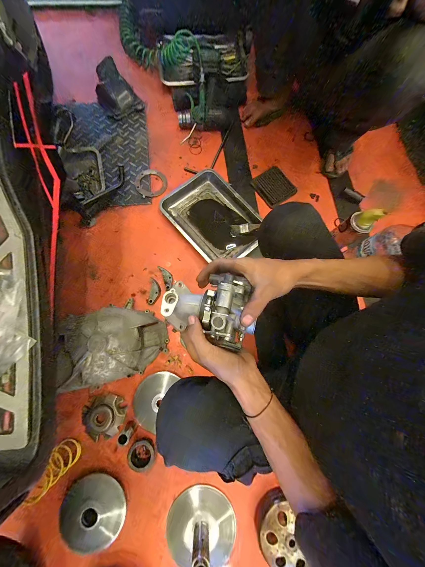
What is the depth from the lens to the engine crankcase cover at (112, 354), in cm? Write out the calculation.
Opposite edges: (57, 355), (168, 335)
Real size across the line of sight ≈ 32.6 cm
Size in pixels = √((168 - 57)² + (355 - 335)²) = 113 px
Focal length ≈ 190 px
Distance = focal length × real size / size in pixels = 190 × 32.6 / 113 = 54.8 cm
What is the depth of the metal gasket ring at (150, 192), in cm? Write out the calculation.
Opposite edges: (134, 183), (167, 183)
Real size across the line of sight ≈ 12.7 cm
Size in pixels = 167 - 134 = 33 px
Distance = focal length × real size / size in pixels = 190 × 12.7 / 33 = 73.1 cm
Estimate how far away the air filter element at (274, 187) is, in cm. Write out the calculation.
Opposite edges: (261, 173), (285, 201)
Real size across the line of sight ≈ 14.3 cm
Size in pixels = √((285 - 261)² + (201 - 173)²) = 37 px
Distance = focal length × real size / size in pixels = 190 × 14.3 / 37 = 73.4 cm
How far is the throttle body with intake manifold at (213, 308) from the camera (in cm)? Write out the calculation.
Opposite edges: (168, 322), (255, 322)
Real size across the line of sight ≈ 12.0 cm
Size in pixels = 255 - 168 = 87 px
Distance = focal length × real size / size in pixels = 190 × 12.0 / 87 = 26.2 cm
